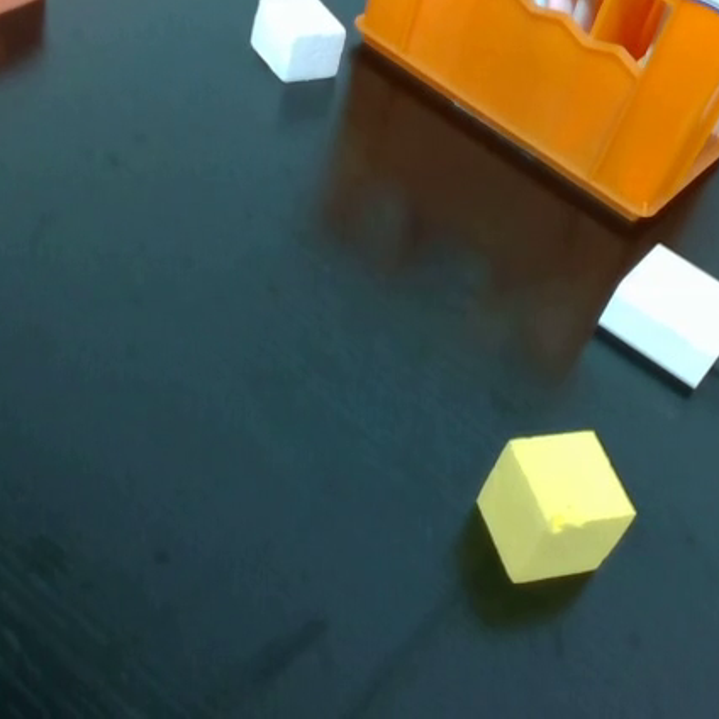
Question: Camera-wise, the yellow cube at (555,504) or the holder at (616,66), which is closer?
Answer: The yellow cube is closer to the camera.

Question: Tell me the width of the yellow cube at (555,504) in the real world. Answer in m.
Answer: 0.048 m wide.

